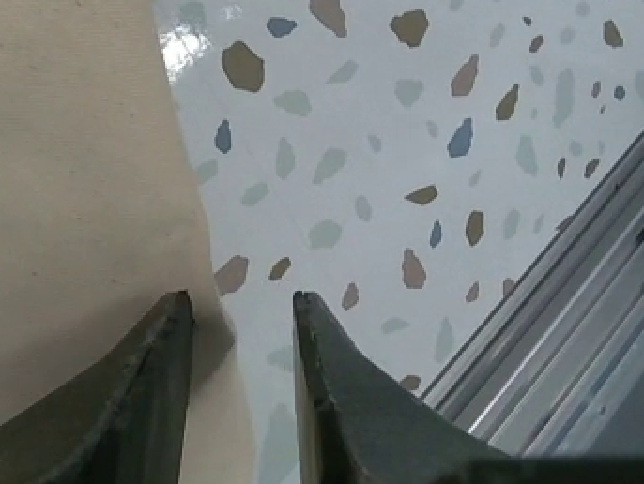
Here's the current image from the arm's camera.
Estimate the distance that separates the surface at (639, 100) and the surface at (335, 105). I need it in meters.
0.207 m.

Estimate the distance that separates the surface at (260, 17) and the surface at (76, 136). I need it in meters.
0.102 m.

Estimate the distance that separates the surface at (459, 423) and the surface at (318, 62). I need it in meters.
0.190 m.

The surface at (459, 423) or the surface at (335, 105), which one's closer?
The surface at (335, 105).

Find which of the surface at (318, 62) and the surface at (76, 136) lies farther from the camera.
The surface at (318, 62).

